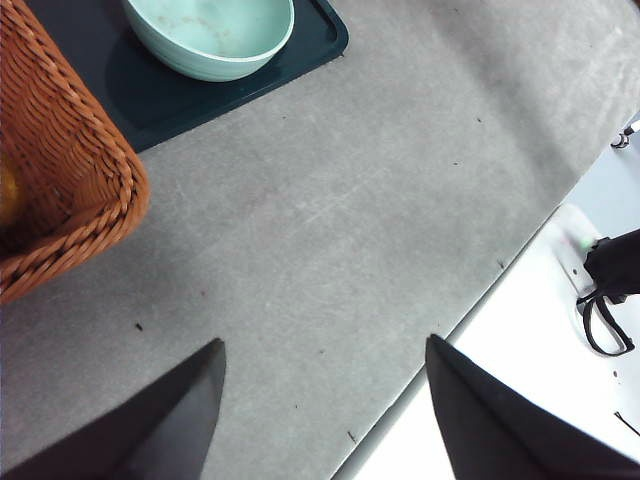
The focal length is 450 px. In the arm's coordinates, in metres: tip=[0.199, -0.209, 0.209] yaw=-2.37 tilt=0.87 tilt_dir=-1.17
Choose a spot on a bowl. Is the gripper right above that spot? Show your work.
Bowl: pixel (212, 40)
Spot straight below the gripper: (209, 409)
Gap right in the picture ~ -0.031 m
Gap up in the picture ~ 0.275 m
Picture right, in the arm's axes = (cos(yaw), sin(yaw)) = (cos(-2.37), sin(-2.37)) = (-0.717, -0.697)
Picture up, in the arm's axes = (-sin(yaw), cos(yaw)) = (0.697, -0.717)
Move = gap right * picture right + gap up * picture up = -0.031 * (-0.717, -0.697) + 0.275 * (0.697, -0.717) = (0.214, -0.176) m
Goal = tip + move = (0.199, -0.209) + (0.214, -0.176) = (0.413, -0.385) m
Length of the move = sqrt(0.214**2 + (-0.176)**2) = 0.277 m
Lined up (within 0.02 m)? 0.277 >= 0.02, so no
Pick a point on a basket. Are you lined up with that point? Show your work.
Basket: pixel (85, 185)
Spot straight below the gripper: (209, 409)
Gap right in the picture ~ -0.089 m
Gap up in the picture ~ 0.113 m
Picture right, in the arm's axes = (cos(yaw), sin(yaw)) = (cos(-2.37), sin(-2.37)) = (-0.717, -0.697)
Picture up, in the arm's axes = (-sin(yaw), cos(yaw)) = (0.697, -0.717)
Move = gap right * picture right + gap up * picture up = -0.089 * (-0.717, -0.697) + 0.113 * (0.697, -0.717) = (0.143, -0.019) m
Goal = tip + move = (0.199, -0.209) + (0.143, -0.019) = (0.342, -0.228) m
Length of the move = sqrt(0.143**2 + (-0.019)**2) = 0.144 m
Lined up (within 0.02 m)? 0.144 >= 0.02, so no
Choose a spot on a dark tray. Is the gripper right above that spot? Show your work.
Dark tray: pixel (154, 104)
Spot straight below the gripper: (209, 409)
Gap right in the picture ~ -0.064 m
Gap up in the picture ~ 0.201 m
Picture right, in the arm's axes = (cos(yaw), sin(yaw)) = (cos(-2.37), sin(-2.37)) = (-0.717, -0.697)
Picture up, in the arm's axes = (-sin(yaw), cos(yaw)) = (0.697, -0.717)
Move = gap right * picture right + gap up * picture up = -0.064 * (-0.717, -0.697) + 0.201 * (0.697, -0.717) = (0.186, -0.100) m
Goal = tip + move = (0.199, -0.209) + (0.186, -0.100) = (0.385, -0.309) m
Length of the move = sqrt(0.186**2 + (-0.100)**2) = 0.211 m
Lined up (within 0.02 m)? 0.211 >= 0.02, so no
